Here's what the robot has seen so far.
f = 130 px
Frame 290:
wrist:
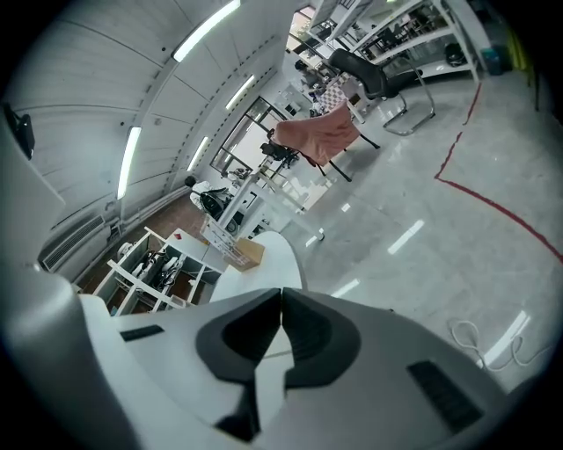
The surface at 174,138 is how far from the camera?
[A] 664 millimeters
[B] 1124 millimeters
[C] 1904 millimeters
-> [C] 1904 millimeters
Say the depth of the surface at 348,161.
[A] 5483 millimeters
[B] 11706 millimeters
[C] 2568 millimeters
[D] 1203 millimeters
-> [D] 1203 millimeters
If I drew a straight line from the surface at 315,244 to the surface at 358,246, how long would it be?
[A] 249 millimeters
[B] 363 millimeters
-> [B] 363 millimeters
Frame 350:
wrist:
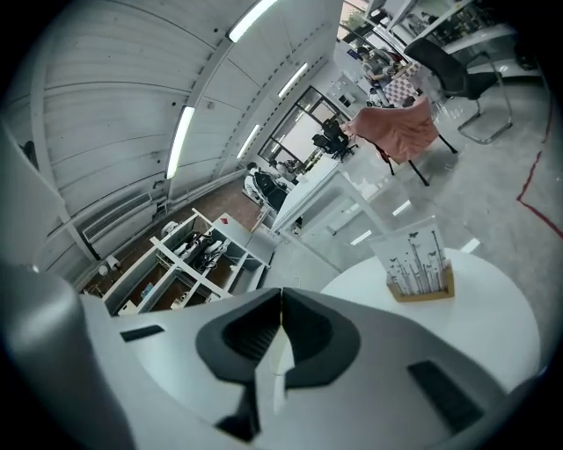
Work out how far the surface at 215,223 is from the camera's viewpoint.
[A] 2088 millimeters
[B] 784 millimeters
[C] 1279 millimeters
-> [A] 2088 millimeters
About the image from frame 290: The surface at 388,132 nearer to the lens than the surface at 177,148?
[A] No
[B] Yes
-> [B] Yes
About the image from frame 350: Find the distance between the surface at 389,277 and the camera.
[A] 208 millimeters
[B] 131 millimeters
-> [B] 131 millimeters
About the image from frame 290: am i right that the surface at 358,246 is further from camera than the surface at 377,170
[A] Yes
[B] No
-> [B] No
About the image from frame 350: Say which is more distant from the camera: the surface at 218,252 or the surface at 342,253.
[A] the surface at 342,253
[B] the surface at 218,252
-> [B] the surface at 218,252
